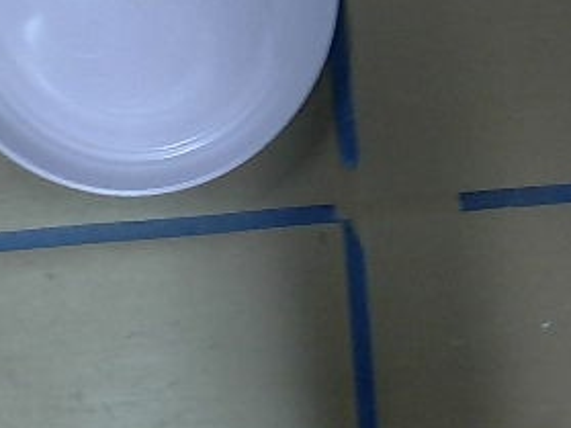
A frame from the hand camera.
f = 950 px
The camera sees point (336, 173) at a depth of 48.9 cm.
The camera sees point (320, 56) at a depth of 46.1 cm.
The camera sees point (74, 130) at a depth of 47.3 cm.
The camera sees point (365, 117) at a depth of 48.7 cm.
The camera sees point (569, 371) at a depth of 50.8 cm.
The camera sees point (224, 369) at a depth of 49.8 cm.
